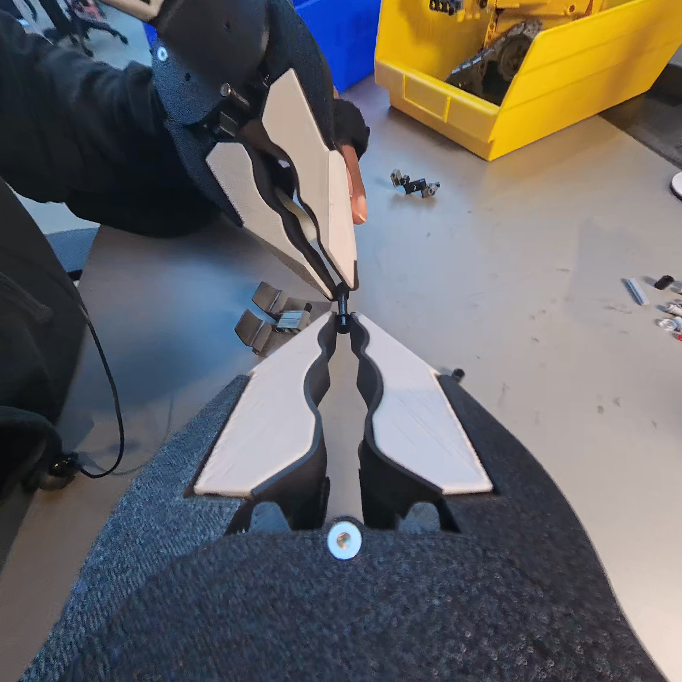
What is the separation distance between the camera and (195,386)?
211 mm

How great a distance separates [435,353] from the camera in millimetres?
208

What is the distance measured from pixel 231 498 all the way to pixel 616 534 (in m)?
0.19

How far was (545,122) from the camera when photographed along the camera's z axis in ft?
1.05

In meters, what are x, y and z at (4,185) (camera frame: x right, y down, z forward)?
(-0.246, -0.114, 0.230)

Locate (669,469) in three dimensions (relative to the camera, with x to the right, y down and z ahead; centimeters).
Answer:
(17.6, 6.9, 15.7)

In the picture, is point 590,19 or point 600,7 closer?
point 590,19

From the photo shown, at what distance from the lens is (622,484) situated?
15.6 centimetres

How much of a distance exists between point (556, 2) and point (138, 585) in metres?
0.49

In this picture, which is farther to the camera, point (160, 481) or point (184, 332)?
point (184, 332)

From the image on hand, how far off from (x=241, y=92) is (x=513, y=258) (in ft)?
0.73

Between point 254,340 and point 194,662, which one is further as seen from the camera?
point 254,340

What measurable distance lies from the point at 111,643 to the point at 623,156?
48.0 cm

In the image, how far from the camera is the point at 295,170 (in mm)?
150

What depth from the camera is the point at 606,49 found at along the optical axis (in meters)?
0.28

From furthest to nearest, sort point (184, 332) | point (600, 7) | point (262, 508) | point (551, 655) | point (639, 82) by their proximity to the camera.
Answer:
point (639, 82) > point (600, 7) > point (184, 332) > point (262, 508) > point (551, 655)

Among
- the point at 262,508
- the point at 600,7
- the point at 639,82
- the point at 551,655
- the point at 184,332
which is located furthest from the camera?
the point at 639,82

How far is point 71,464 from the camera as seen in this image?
0.18 meters

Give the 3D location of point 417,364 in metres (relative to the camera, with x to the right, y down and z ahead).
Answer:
(0.026, 0.008, 0.099)

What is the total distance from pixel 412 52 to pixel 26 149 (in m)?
0.43

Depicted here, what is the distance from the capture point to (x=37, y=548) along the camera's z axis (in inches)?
6.53

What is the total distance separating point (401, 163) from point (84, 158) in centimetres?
31.1

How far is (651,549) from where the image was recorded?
140mm
